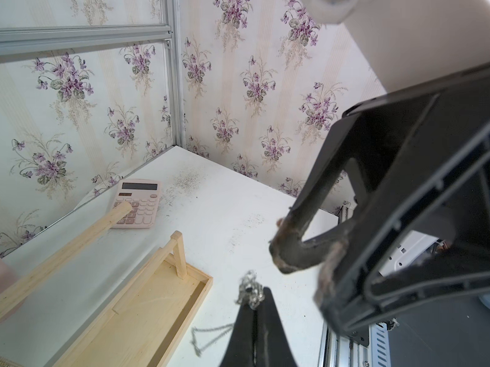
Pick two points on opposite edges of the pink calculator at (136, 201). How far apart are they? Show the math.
Real size ≈ 15.0 cm
Edges: (135, 228), (137, 179)
Size in the image = sqrt((137 - 135)^2 + (228 - 179)^2) = 49 px
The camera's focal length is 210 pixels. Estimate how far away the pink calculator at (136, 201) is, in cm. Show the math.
Distance = focal length * real size / size in the image = 210 * 15.0 / 49 = 64.3 cm
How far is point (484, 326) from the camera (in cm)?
54.0
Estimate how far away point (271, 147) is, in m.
0.783
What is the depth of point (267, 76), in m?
0.659
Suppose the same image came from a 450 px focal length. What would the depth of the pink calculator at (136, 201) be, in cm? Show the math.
Distance = focal length * real size / size in the image = 450 * 15.0 / 49 = 137.8 cm
